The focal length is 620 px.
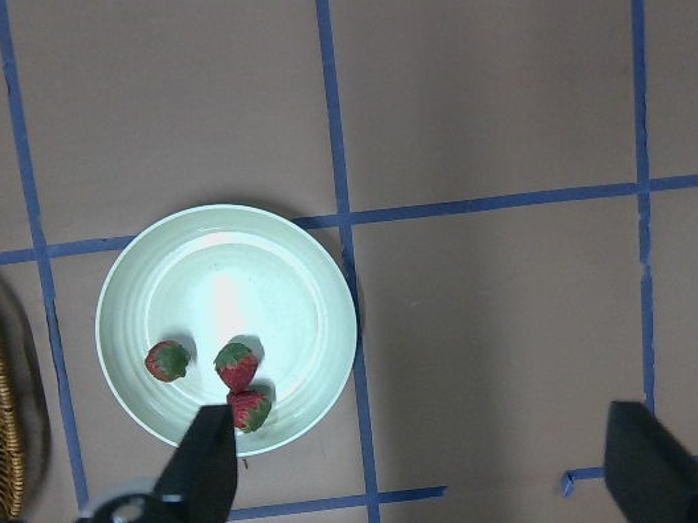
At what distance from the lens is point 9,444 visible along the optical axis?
47.4 cm

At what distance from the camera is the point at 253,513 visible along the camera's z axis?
52.2 cm

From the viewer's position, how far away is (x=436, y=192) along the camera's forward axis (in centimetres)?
48.6

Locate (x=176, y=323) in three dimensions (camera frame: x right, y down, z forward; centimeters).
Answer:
(-13.6, 4.9, 49.5)

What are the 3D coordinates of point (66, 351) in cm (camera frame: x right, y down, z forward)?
(-22.6, 7.2, 50.4)

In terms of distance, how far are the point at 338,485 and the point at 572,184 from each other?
0.312 meters

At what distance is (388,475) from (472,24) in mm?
368

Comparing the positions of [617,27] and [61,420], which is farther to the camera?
[61,420]

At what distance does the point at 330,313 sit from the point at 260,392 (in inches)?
3.45

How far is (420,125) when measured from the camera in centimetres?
47.9

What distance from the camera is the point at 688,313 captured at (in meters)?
0.498

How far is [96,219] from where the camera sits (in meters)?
0.491

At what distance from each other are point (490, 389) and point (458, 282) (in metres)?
0.094

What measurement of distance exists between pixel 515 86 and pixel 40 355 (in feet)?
1.416

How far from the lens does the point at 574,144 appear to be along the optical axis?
480 millimetres

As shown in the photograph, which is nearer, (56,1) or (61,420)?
(56,1)

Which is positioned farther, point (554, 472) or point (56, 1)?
point (554, 472)

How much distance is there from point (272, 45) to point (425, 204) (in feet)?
0.550

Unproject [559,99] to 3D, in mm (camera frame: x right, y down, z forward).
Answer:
(163, -125, 476)

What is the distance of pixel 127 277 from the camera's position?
0.480 meters

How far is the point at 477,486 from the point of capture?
518 millimetres
